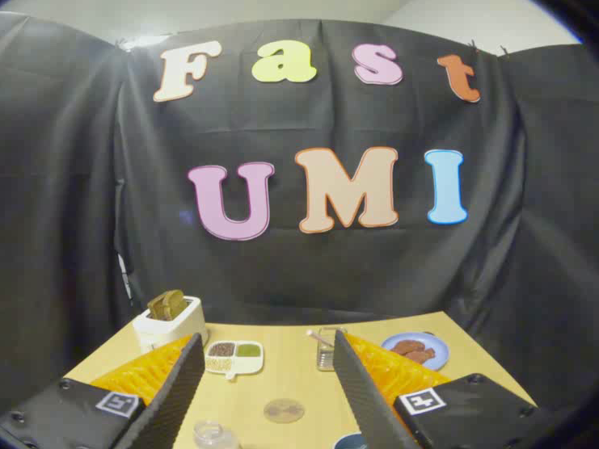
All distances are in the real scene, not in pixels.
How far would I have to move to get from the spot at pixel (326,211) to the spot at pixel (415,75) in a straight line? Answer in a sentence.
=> They're about 76 cm apart.
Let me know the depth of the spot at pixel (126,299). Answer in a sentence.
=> The camera is 86 cm from the spot at pixel (126,299).
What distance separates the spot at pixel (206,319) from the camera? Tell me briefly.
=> Depth: 94 cm.
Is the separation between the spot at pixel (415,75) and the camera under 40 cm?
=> No
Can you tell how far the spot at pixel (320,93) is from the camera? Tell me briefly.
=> Roughly 84 cm.
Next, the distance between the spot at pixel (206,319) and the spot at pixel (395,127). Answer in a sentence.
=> The distance is about 110 cm.
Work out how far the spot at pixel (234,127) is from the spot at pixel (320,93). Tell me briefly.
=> Best guess: 34 cm.
